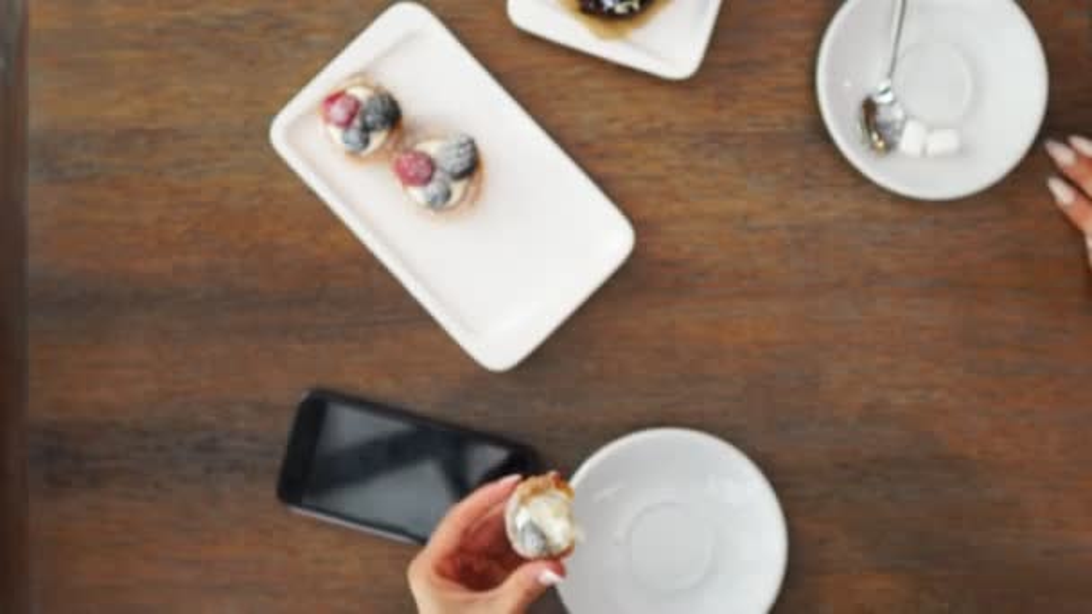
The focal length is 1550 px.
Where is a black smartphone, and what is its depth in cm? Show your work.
Pixel: (387, 465)
Opposite edges: (284, 460), (537, 473)
Apparent span = sqrt((537 - 284)**2 + (473 - 460)**2) = 253 px
Actual span ~ 14.3 cm
Distance = focal length * actual span / apparent span = 1550 * 14.3 / 253 = 87.6 cm
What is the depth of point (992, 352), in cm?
87.0
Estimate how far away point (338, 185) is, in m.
0.889
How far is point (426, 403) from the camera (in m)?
0.877
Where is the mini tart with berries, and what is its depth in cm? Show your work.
Pixel: (440, 171)
Opposite edges: (397, 176), (480, 167)
Apparent span = sqrt((480 - 397)**2 + (176 - 167)**2) = 83 px
Actual span ~ 4.7 cm
Distance = focal length * actual span / apparent span = 1550 * 4.7 / 83 = 87.8 cm
